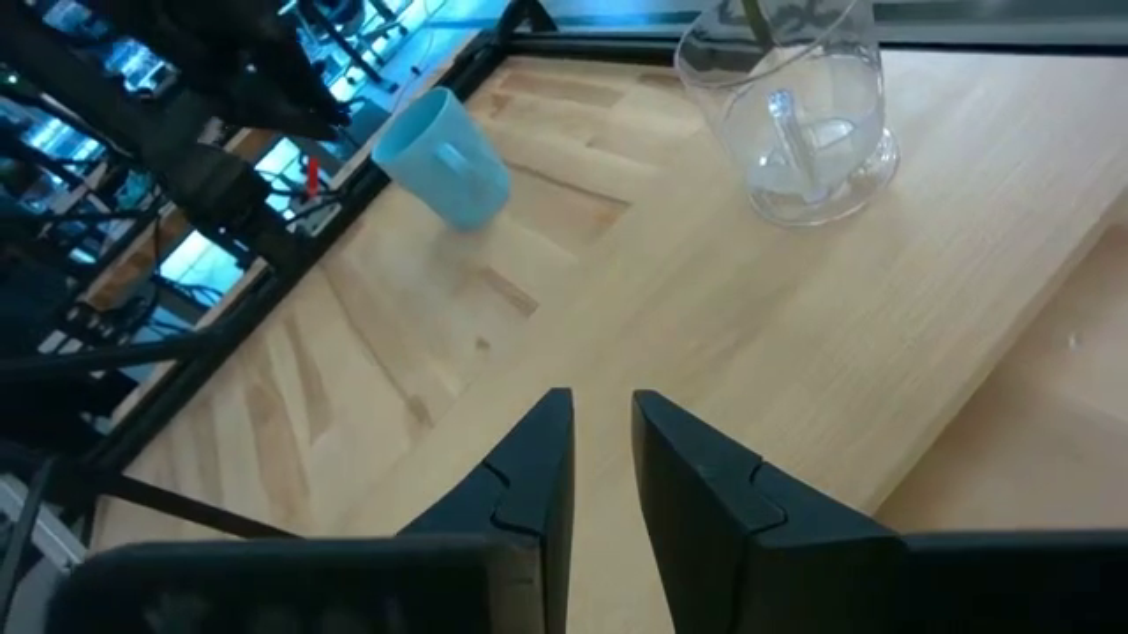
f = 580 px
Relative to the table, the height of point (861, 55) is 0.057 m.
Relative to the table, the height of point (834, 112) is 0.047 m.
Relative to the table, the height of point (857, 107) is 0.040 m.
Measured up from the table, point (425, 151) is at 0.050 m.
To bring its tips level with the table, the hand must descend 0.119 m.
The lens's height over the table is 0.203 m.
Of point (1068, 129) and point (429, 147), point (429, 147) is higher.
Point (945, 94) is 0.000 m above the table.
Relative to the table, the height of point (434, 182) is 0.024 m.
